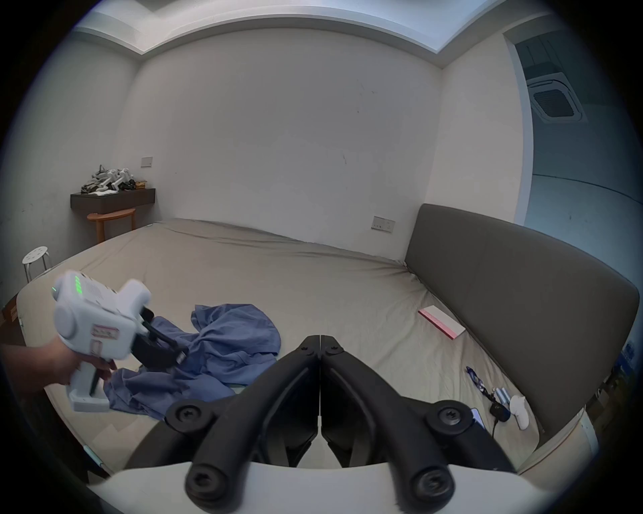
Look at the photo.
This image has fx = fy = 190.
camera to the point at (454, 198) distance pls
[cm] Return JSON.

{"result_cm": 98.4}

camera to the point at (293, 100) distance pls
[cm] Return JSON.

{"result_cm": 105.4}

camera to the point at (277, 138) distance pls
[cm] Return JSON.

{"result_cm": 115.6}

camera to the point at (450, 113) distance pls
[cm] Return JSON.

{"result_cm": 93.3}

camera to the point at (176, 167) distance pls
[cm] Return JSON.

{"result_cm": 117.7}

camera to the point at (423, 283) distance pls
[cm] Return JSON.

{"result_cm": 111.0}

